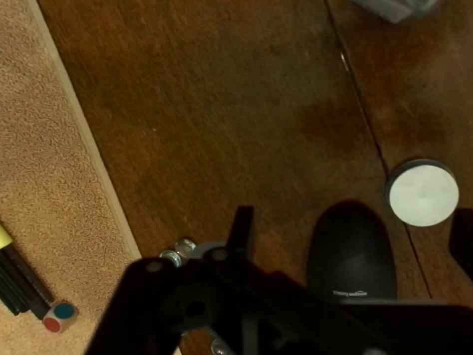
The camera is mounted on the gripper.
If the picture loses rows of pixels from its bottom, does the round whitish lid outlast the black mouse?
yes
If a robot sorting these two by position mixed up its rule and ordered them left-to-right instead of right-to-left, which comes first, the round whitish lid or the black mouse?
the black mouse
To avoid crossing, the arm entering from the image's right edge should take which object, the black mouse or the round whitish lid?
the round whitish lid
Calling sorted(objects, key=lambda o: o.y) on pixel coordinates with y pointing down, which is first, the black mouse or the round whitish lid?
the round whitish lid
